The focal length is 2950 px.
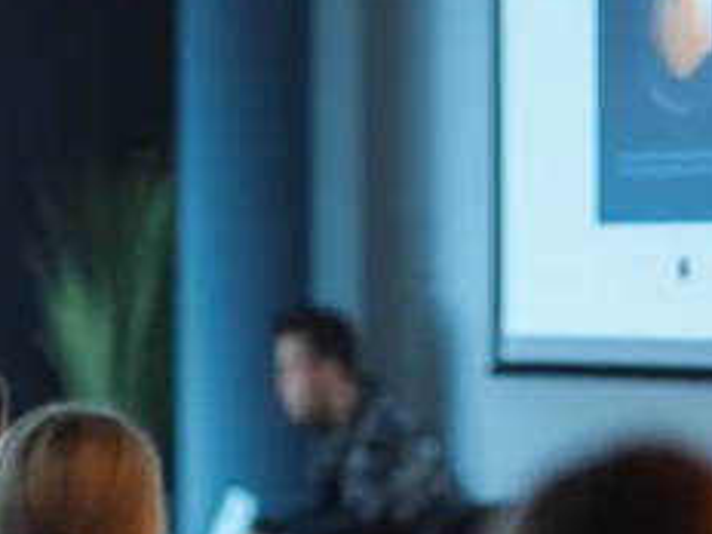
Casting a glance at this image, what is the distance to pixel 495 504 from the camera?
24.5 feet

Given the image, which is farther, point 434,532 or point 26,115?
point 26,115

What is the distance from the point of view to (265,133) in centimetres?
835

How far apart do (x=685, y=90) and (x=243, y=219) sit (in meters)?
1.78

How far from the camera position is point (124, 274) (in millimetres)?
8632

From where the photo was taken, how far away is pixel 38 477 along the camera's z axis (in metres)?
3.25

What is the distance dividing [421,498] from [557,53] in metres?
1.18

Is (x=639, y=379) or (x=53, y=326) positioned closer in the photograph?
(x=639, y=379)

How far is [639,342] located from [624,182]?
1.30 feet

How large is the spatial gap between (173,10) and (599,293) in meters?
2.13

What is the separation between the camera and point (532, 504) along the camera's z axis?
1898 mm

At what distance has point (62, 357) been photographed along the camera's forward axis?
862 cm

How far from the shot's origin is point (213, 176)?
8.36m

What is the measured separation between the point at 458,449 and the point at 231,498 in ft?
2.11

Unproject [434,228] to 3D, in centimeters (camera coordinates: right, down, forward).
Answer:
(22, -11, 824)

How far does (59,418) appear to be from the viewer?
3.29 meters

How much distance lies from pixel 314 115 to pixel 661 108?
202cm

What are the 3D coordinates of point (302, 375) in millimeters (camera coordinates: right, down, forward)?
(-140, 284, 7706)

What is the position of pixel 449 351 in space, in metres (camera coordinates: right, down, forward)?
(0.26, 0.23, 8.14)

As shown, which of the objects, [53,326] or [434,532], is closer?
[434,532]

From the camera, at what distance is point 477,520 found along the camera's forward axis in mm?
7202
